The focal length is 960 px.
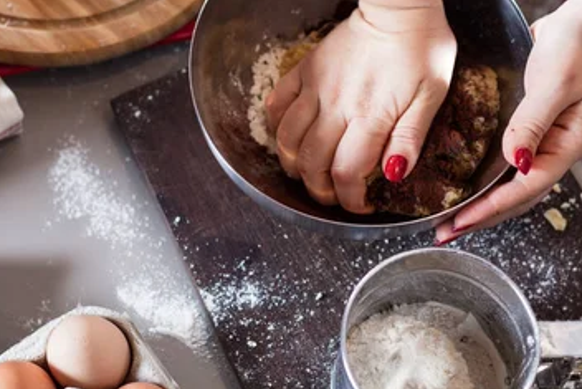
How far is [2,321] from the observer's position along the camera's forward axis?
899mm

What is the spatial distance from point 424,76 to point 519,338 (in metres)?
0.25

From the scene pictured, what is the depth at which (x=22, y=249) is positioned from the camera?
3.07 feet

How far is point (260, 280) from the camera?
919 mm

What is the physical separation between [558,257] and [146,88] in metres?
0.45

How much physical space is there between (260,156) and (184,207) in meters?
0.09

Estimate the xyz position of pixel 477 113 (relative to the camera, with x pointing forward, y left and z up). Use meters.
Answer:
(0.92, -0.18, 0.08)

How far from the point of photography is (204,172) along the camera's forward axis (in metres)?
0.96

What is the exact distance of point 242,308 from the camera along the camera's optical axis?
90 centimetres

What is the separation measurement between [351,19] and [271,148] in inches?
5.8

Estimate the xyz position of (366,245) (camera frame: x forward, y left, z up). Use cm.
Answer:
(93, -7, -5)

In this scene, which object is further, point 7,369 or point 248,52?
point 248,52

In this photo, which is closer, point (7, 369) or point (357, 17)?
point (7, 369)

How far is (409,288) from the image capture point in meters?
0.84

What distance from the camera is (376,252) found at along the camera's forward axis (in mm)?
928

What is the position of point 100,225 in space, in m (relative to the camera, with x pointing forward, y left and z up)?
(0.95, 0.19, -0.03)

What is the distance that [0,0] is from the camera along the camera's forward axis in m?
1.00

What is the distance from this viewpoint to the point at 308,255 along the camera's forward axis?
0.93 meters

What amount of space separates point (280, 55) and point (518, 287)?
340 mm

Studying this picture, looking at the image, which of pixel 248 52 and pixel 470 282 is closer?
pixel 470 282

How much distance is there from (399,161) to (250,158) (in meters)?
0.15
